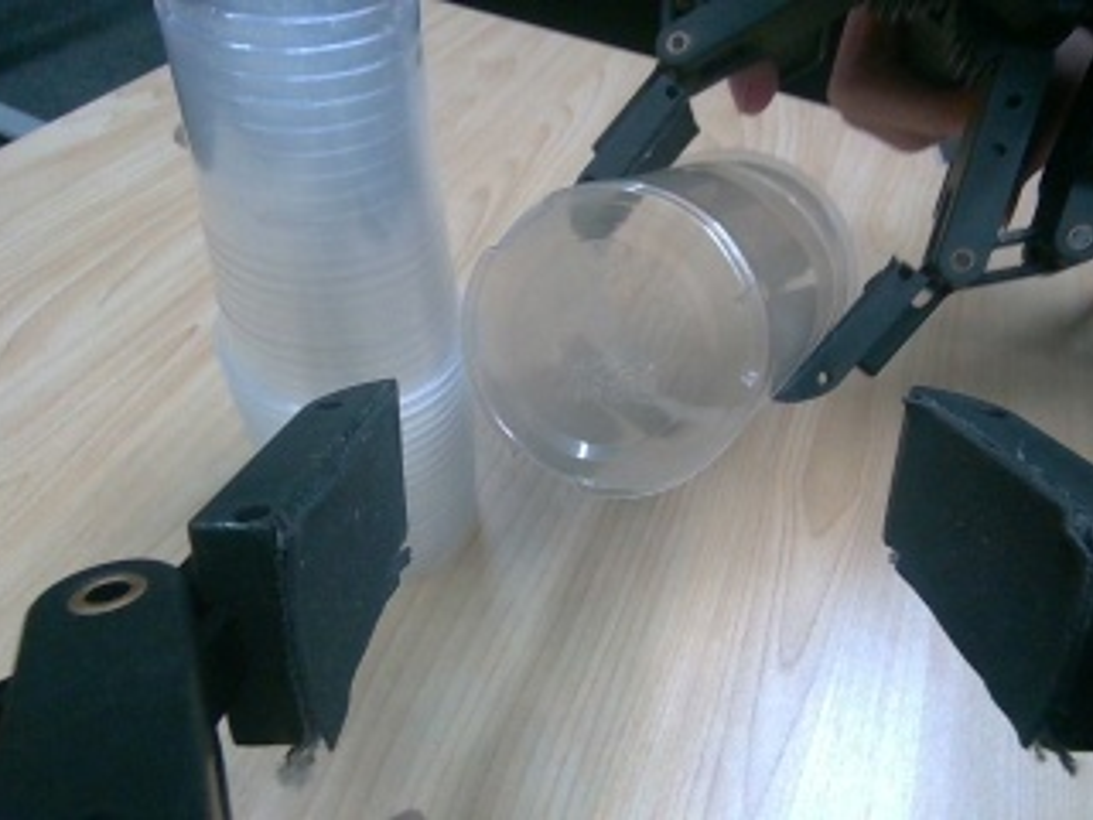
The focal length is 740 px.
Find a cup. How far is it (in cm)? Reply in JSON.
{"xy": [657, 292], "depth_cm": 11.4}
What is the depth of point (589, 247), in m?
0.115
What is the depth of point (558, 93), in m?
0.517
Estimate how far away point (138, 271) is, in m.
0.355
